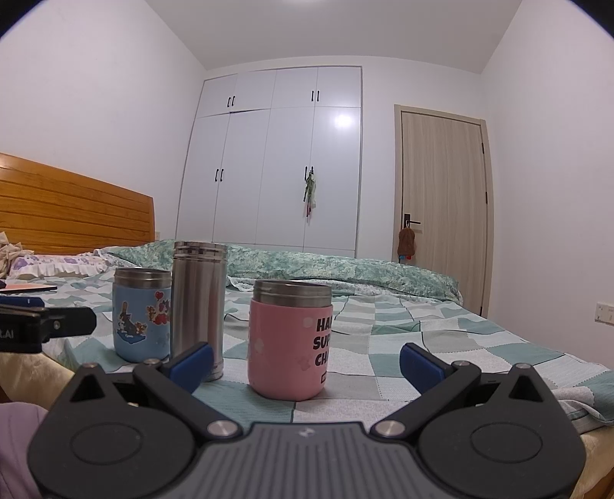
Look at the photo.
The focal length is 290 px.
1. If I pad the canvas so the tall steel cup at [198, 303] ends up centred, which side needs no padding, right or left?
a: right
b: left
a
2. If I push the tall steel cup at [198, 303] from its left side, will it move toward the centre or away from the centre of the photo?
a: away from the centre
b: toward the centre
b
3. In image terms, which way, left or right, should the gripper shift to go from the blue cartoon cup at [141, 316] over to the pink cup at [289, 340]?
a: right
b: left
a
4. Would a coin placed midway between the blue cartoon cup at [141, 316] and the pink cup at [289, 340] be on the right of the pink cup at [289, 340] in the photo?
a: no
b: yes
a
